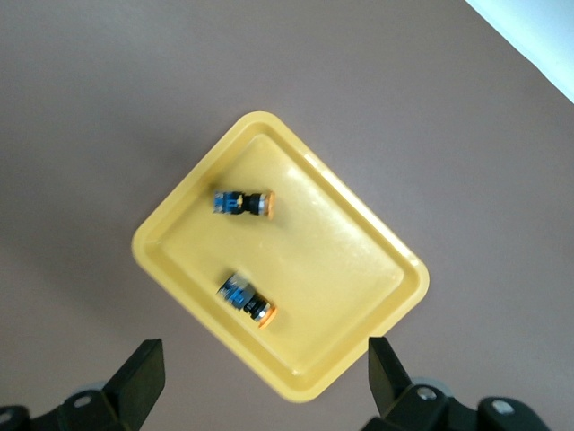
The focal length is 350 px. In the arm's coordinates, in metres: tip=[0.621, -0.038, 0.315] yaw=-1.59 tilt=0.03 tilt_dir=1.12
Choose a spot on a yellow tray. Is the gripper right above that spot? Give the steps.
Yellow tray: pixel (339, 277)
Spot straight below the gripper: (285, 237)
Error right in the image ≈ 0.073 m
Error up in the image ≈ -0.058 m
Image right, in the arm's axes = (cos(yaw), sin(yaw)) = (cos(-1.59), sin(-1.59)) = (-0.019, -1.000)
Image up, in the arm's axes = (-sin(yaw), cos(yaw)) = (1.000, -0.019)
Move = error right * image right + error up * image up = 0.073 * (-0.019, -1.000) + (-0.058) * (1.000, -0.019) = (-0.059, -0.072) m
Goal = tip + move = (0.621, -0.038) + (-0.059, -0.072) = (0.562, -0.110) m
Distance to move = sqrt((-0.059)^2 + (-0.072)^2) = 0.093 m
Lined up (within 0.02 m)? 0.093 >= 0.02, so no
